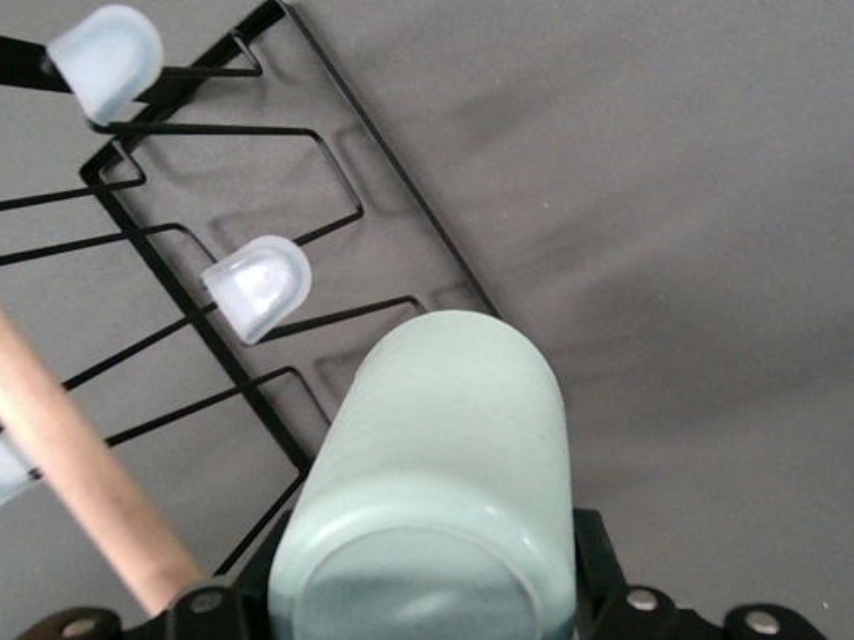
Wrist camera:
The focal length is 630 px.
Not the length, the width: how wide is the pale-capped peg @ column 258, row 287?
0.025m.

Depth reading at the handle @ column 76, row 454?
0.143m.

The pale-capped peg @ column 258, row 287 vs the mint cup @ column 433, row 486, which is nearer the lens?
The mint cup.

